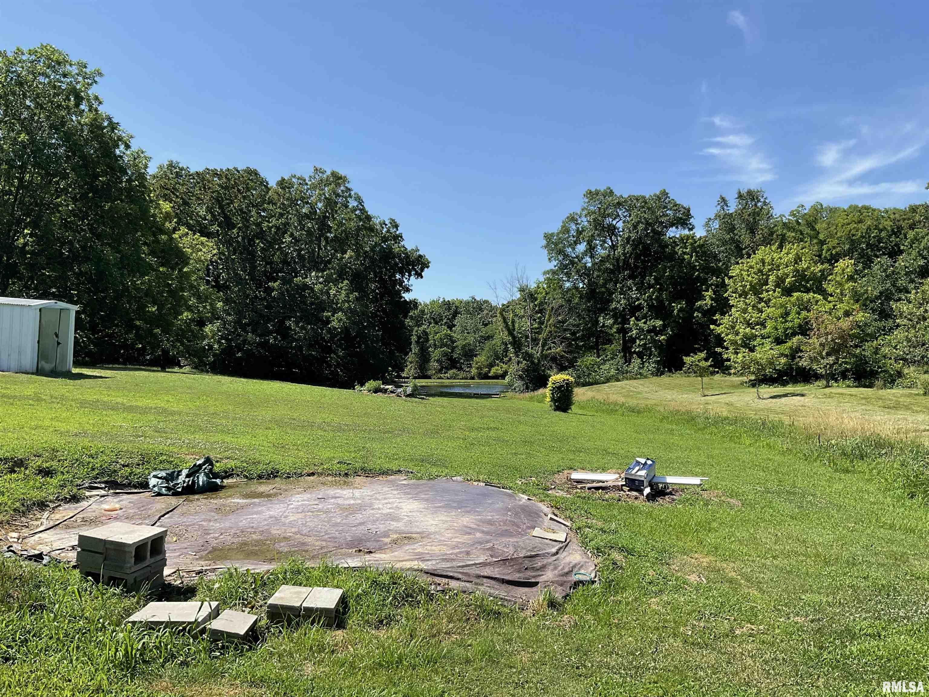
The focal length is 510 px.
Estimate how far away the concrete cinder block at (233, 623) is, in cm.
350.4
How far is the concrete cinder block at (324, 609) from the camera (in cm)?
378.3
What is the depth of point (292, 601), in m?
3.814
